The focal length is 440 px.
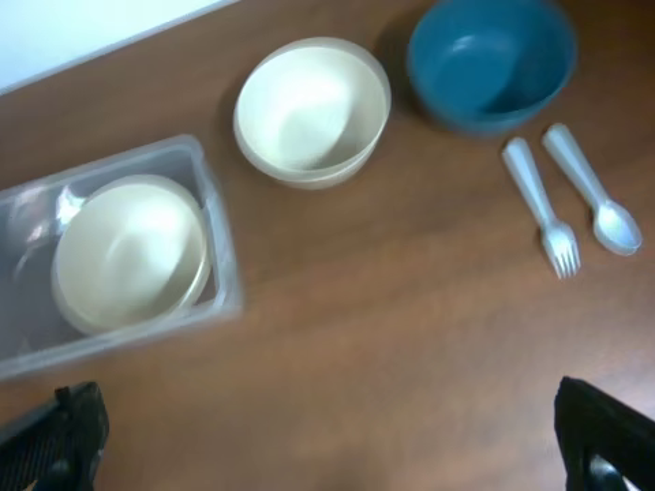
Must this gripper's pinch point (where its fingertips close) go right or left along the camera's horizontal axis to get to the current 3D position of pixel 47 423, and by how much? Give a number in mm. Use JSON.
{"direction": "left", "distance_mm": 48}

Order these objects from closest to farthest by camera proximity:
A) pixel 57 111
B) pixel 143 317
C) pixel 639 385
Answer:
pixel 639 385 < pixel 143 317 < pixel 57 111

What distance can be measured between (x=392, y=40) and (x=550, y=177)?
0.264 m

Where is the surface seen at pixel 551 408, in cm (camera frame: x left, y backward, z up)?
(-21.8, -43.4, -15.9)

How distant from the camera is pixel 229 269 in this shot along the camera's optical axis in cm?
46.1

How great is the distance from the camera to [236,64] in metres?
0.594

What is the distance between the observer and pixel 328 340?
47.8 centimetres

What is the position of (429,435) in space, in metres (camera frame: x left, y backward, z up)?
(-0.100, -0.440, -0.189)

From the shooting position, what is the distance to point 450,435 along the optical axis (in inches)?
17.24

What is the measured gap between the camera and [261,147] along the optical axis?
1.692ft

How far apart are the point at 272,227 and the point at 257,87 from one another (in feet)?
0.527

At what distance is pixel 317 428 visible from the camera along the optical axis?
45.4 centimetres

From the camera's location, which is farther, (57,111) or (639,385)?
(57,111)

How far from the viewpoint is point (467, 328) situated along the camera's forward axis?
464 millimetres

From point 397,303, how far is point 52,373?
1.333 ft

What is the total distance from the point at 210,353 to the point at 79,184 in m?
0.233

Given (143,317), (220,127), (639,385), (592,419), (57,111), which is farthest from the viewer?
(57,111)

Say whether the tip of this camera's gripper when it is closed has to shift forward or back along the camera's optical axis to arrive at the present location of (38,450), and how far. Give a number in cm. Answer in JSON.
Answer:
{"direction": "back", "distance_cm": 2.0}

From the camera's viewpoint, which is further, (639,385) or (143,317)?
(143,317)

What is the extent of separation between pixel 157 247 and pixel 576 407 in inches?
20.10

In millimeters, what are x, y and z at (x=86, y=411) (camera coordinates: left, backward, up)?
(49, -89, -34)

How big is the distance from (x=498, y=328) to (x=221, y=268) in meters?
0.287

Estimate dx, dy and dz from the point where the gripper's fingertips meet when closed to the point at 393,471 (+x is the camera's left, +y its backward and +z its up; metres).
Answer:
(-0.067, -0.340, -0.187)

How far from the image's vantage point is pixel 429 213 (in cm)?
50.2

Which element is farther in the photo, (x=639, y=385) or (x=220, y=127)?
(x=220, y=127)

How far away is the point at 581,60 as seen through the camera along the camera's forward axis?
0.530 metres

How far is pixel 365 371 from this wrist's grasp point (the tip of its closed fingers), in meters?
0.384
